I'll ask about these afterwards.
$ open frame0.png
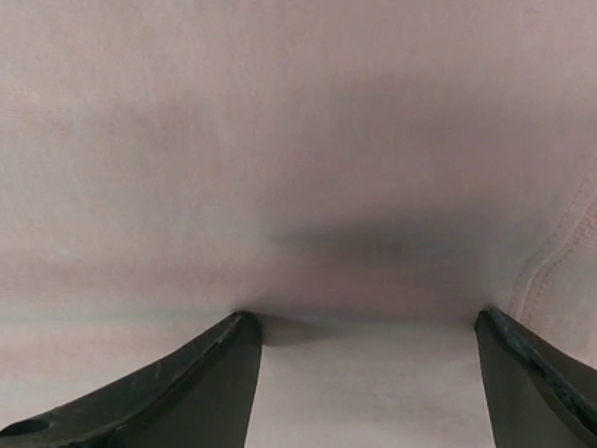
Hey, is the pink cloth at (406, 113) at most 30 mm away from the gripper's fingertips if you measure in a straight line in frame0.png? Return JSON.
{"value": false}
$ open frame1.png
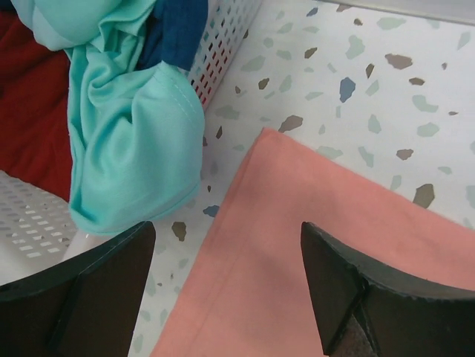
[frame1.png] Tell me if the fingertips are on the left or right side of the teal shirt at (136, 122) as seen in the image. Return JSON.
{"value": "right"}
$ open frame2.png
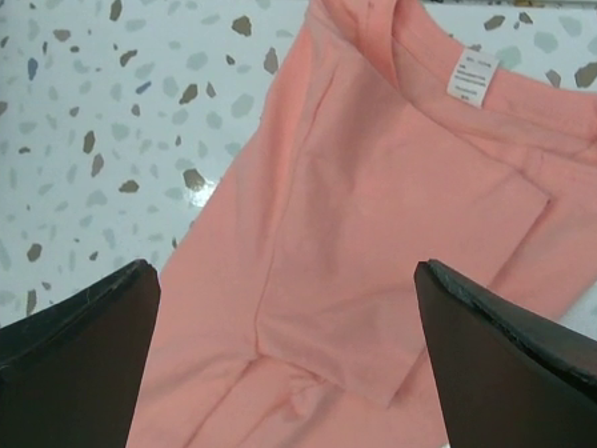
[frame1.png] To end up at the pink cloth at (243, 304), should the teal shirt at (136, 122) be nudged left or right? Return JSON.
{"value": "right"}
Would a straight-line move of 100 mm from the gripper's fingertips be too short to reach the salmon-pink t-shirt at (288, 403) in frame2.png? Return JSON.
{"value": true}
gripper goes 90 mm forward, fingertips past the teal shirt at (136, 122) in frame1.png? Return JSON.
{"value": true}
